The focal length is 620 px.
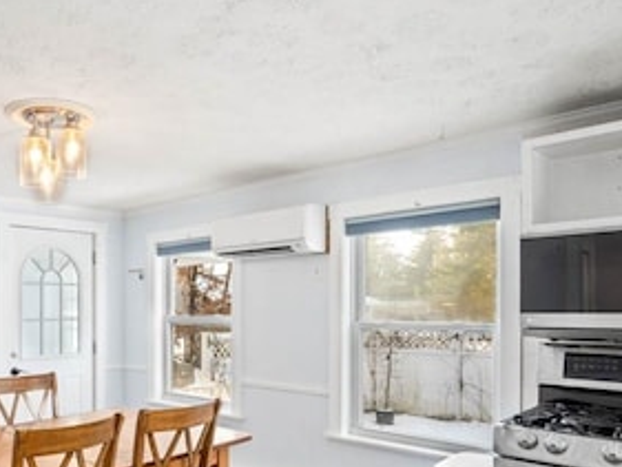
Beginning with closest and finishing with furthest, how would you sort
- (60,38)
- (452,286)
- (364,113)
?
(60,38) → (364,113) → (452,286)

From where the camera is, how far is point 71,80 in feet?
7.61

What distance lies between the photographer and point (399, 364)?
374 cm

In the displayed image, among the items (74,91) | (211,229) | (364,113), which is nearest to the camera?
(74,91)

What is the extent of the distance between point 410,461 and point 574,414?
101cm

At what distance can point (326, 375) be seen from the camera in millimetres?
3856

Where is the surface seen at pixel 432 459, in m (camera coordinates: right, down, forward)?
(0.62, 1.21, 3.38)

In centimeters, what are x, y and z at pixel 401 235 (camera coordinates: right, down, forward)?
(48, 4, 380)

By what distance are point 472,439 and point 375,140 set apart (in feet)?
5.42

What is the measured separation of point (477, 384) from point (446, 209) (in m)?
0.94

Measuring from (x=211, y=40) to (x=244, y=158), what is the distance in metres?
1.57

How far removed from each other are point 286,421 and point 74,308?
6.74ft

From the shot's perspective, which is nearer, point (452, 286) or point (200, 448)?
point (200, 448)

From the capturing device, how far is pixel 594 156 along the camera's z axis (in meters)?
3.16

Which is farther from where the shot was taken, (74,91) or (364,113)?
(364,113)

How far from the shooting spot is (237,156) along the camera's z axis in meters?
3.61

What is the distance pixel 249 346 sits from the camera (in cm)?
426

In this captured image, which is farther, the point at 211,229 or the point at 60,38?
the point at 211,229

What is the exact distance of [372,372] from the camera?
3.82 metres

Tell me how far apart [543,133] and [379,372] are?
59.3 inches

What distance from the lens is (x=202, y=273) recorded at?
4.79 meters

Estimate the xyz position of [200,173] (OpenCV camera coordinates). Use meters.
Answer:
(-0.72, -0.37, 3.97)

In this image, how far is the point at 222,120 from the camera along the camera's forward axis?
2.96 metres
